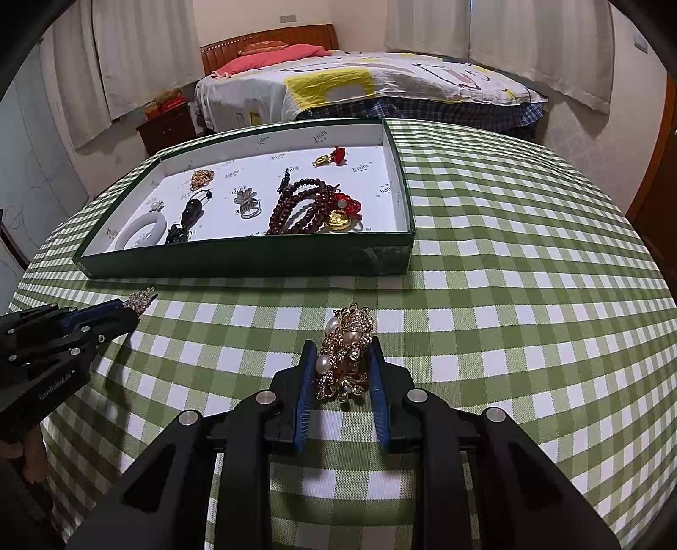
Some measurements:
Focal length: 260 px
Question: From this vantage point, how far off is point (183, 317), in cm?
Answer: Around 14.8 centimetres.

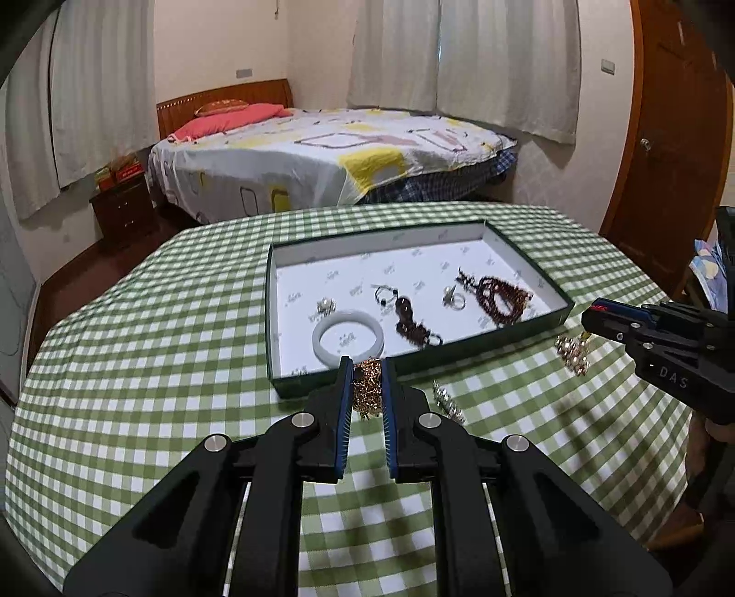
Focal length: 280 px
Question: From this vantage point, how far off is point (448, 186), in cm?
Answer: Around 96.0 centimetres.

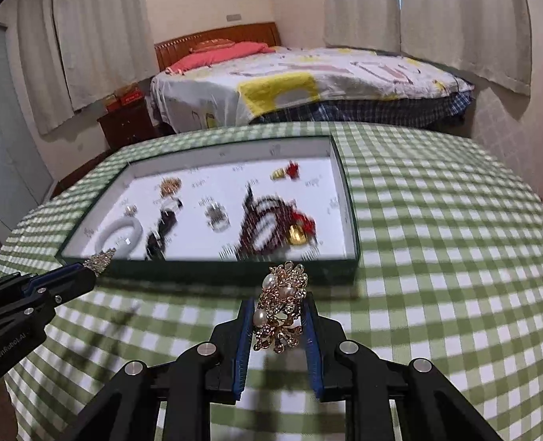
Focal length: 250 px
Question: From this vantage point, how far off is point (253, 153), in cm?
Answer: Around 33.1 centimetres.

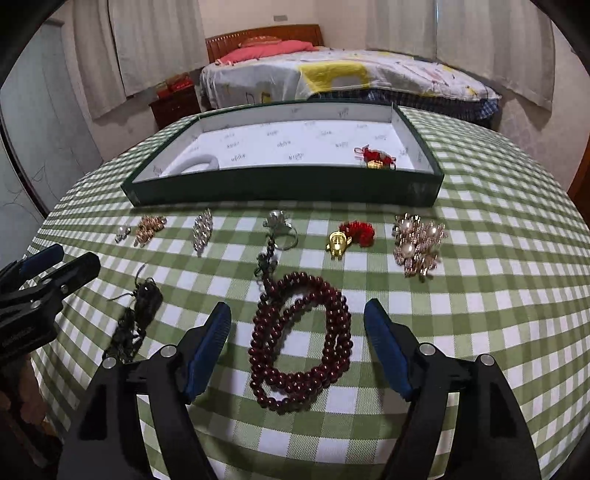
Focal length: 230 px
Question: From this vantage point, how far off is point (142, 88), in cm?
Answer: Around 137.5 centimetres.

